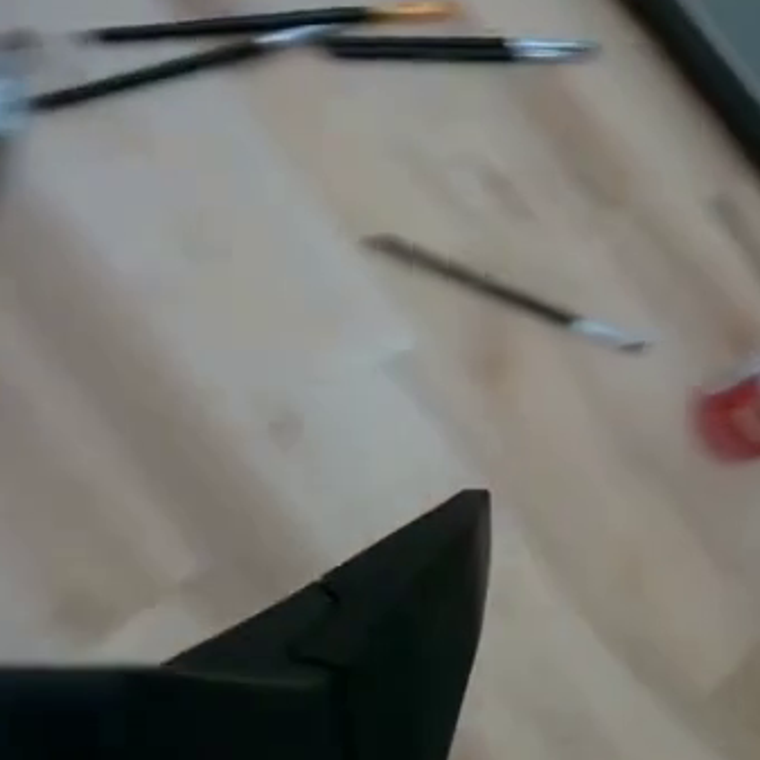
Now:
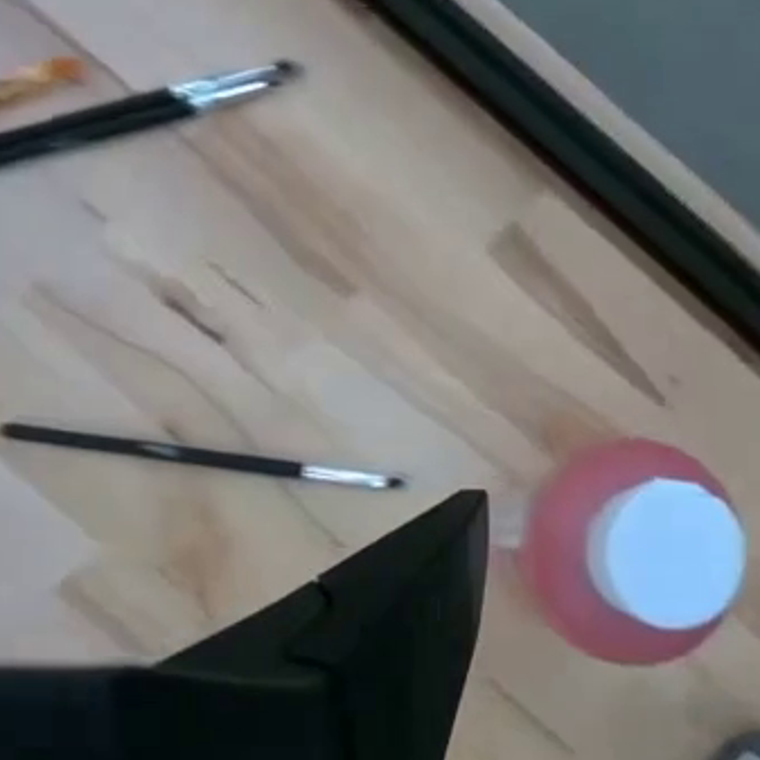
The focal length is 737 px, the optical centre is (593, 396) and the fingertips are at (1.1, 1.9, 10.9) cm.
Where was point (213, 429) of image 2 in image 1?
[513, 277]
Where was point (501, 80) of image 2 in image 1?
[731, 95]
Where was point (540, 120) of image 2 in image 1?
[754, 126]
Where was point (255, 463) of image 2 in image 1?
[539, 307]
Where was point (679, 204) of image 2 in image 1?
out of view
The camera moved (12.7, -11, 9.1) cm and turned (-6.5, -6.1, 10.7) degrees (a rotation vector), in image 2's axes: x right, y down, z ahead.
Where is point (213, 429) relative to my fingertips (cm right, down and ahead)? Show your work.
In image 1: (513, 277)
Lens distortion: small
Without the rotation = (513, 277) rotated by (6.5, 6.1, -10.7) degrees = (562, 201)
Disparity in x = 562 − 213 = 349 px
Pixels from centre = 562 − 593 = -31 px
Depth = (focal length × move right − pixels from centre × move ahead) / disparity = (737 × 12.7 − (-31) × 9.1) / 349 = (9359.9 − (-282.1)) / 349 = 9642 / 349 = 27.6 cm
Right of the camera ≈ -14.4 cm
Down from the camera ≈ 1.2 cm
From the fingertips = (right, down, depth) − fingertips = (-14.4, 1.2, 27.6) − (1.1, 1.9, 10.9) = (-15.5, -0.7, 16.7) cm
Would closing now pinch that exact spot? no
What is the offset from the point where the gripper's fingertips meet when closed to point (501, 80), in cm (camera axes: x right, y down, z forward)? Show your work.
In image 1: (731, 95)
Lens distortion: small
Without the rotation = (731, 95) rotated by (6.5, 6.1, -10.7) degrees = (752, -46)
Disparity in x = 752 − 501 = 251 px
Pixels from centre = 752 − 593 = 159 px
Depth = (focal length × move right − pixels from centre × move ahead) / disparity = (737 × 12.7 − 159 × 9.1) / 251 = (9359.9 − 1446.9) / 251 = 7913 / 251 = 31.5 cm
Right of the camera = (x − centre x) × depth / focal length = (501 − 593) × 31.5 / 737 = -3.9 cm
Down from the camera = (y − centre y) × depth / focal length = (80 − 396) × 31.5 / 737 = -13.5 cm
From the fingertips = (right, down, depth) − fingertips = (-3.9, -13.5, 31.5) − (1.1, 1.9, 10.9) = (-5.0, -15.4, 20.6) cm
Would closing now pinch that exact spot? no
